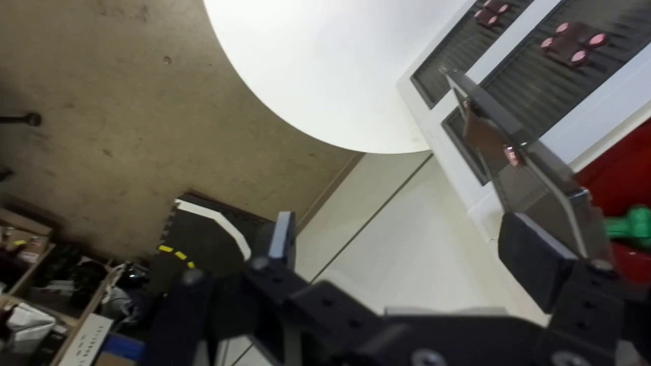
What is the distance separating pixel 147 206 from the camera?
2.031 metres

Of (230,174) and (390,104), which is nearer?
(390,104)

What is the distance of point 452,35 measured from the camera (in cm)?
78.7

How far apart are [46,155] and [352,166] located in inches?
59.13

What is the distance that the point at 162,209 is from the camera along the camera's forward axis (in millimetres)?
2042

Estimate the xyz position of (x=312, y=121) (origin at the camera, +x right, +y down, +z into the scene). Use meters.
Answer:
(-0.035, -0.163, 0.974)

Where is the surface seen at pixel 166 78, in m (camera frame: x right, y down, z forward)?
(-0.684, -0.455, 1.601)

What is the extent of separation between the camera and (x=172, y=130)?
68.80 inches

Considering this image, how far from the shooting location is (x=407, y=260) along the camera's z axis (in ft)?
3.526

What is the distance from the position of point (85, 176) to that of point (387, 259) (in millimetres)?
1631

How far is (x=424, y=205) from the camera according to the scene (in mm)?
1103

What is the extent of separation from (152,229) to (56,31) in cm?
108.6

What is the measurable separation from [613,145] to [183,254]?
216.5 centimetres

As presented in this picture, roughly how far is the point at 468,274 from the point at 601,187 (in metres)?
0.515

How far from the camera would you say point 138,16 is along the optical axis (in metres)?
1.459

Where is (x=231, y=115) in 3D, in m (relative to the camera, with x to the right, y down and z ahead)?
(-0.432, -0.314, 1.698)

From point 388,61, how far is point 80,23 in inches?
51.58

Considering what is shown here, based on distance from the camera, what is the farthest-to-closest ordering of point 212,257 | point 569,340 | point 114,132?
1. point 212,257
2. point 114,132
3. point 569,340

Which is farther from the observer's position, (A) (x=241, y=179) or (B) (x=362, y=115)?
(A) (x=241, y=179)

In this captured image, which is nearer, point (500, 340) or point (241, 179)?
point (500, 340)

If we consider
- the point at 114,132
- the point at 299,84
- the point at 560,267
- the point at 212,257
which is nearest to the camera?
the point at 560,267

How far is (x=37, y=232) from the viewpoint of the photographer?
221.5cm

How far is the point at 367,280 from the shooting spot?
1.222 m
